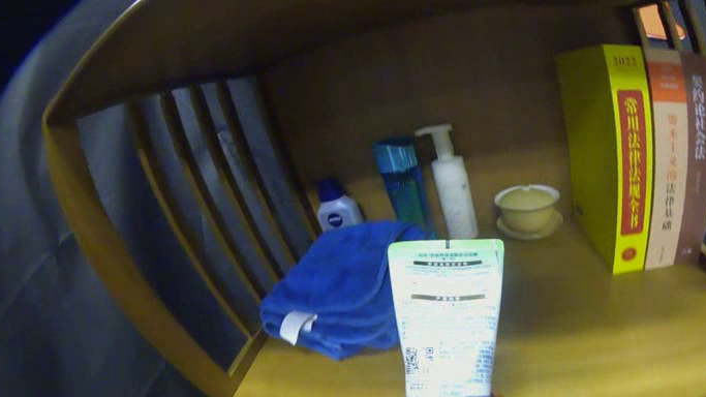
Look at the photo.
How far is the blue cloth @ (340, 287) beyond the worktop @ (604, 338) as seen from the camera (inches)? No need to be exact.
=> approximately 5 inches
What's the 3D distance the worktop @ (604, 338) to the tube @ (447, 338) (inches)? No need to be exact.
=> approximately 8 inches
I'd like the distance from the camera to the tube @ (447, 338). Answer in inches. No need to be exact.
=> approximately 4 inches
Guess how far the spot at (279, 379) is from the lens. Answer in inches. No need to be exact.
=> approximately 12 inches
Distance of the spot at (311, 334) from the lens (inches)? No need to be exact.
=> approximately 12 inches
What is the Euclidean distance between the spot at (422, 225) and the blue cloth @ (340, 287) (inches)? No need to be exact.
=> approximately 7 inches
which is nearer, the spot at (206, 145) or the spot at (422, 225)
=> the spot at (206, 145)
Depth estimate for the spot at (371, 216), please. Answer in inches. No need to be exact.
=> approximately 20 inches
